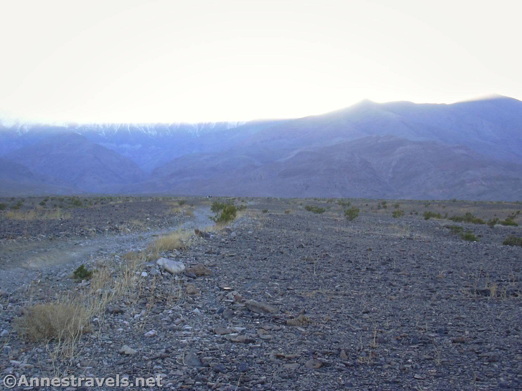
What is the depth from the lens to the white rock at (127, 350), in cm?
499.2
